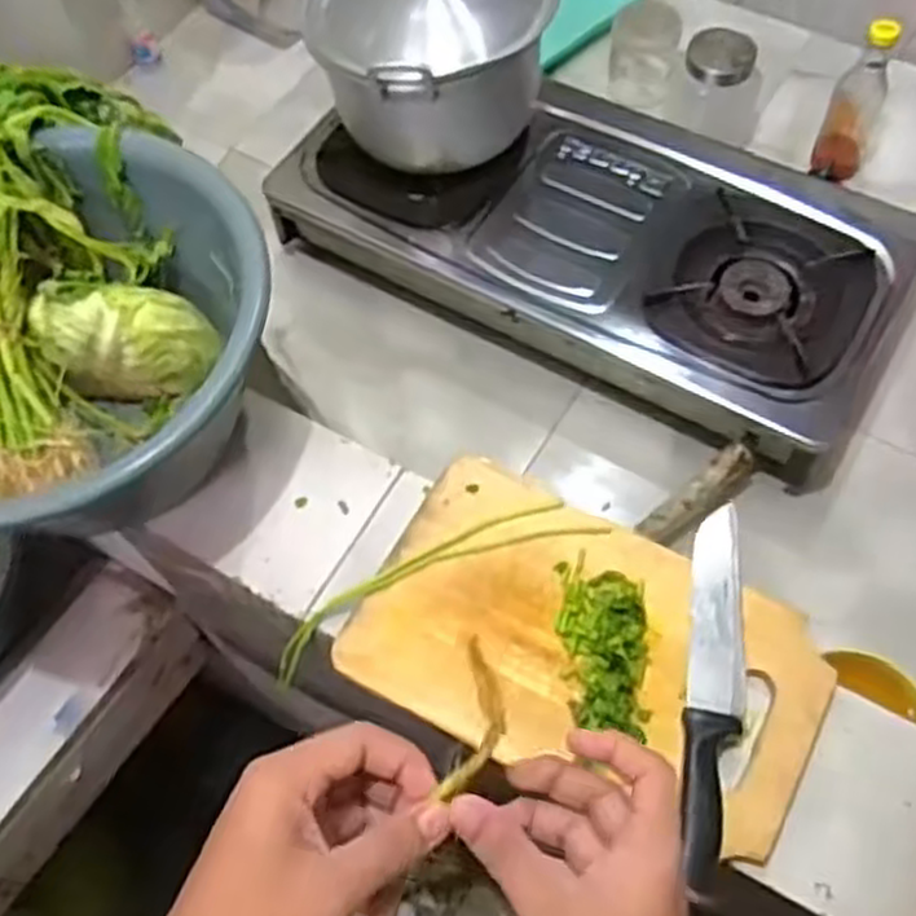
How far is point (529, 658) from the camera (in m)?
0.611
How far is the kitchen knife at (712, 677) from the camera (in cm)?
59.3
